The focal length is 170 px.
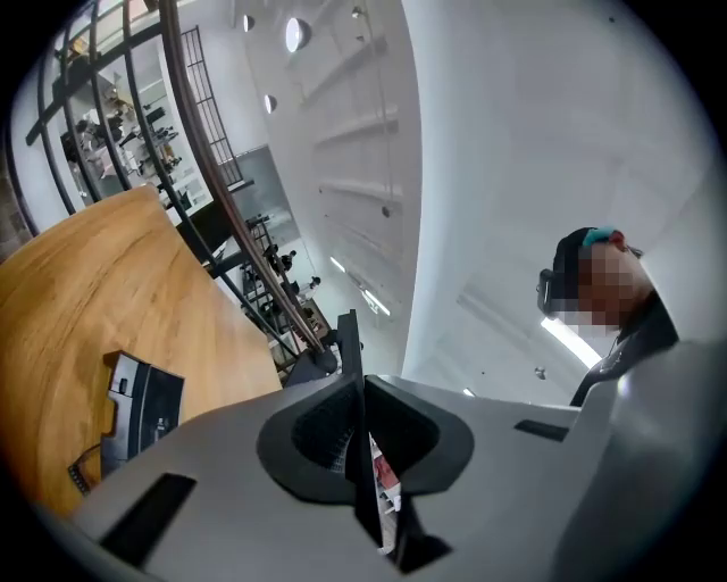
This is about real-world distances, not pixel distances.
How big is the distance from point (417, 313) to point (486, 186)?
1.790 meters

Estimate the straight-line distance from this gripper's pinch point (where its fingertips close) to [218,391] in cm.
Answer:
51.4

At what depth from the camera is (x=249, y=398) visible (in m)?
0.473

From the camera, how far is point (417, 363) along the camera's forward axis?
391.3cm

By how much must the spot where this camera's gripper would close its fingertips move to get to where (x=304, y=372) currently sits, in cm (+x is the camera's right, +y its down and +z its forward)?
(-46.5, 60.1, 118.0)

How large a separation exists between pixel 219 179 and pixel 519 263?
2976mm

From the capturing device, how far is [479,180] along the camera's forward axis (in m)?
1.438

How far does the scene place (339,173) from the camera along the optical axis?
170.97 inches

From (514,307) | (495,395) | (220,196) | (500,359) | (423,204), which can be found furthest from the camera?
(495,395)

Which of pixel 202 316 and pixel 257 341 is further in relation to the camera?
pixel 257 341

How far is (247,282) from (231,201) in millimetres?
3022

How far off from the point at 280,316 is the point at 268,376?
1.964 meters

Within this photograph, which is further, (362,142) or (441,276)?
(362,142)

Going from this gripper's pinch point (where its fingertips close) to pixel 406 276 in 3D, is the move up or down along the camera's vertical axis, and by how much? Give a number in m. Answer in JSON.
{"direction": "up", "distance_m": 0.219}

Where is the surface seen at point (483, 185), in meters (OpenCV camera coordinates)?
(1.381, -1.204, 1.516)

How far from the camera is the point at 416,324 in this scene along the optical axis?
2.425 m

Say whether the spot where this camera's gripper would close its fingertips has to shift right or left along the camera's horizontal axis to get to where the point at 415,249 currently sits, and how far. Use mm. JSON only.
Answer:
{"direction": "right", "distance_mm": 477}

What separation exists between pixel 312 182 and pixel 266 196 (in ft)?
5.634

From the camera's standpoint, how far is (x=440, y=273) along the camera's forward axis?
2.008 m

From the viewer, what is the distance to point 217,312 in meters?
0.566

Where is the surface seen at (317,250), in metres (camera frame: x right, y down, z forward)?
(-1.892, -1.805, 7.216)

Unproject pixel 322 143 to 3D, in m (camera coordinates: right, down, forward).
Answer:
(-1.196, -4.560, 4.235)

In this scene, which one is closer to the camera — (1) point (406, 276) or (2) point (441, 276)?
(1) point (406, 276)

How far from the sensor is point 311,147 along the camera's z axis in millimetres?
4631

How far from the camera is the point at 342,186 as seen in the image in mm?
4429

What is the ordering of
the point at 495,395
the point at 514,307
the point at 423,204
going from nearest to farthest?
the point at 423,204
the point at 514,307
the point at 495,395

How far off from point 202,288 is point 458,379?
5.238 metres
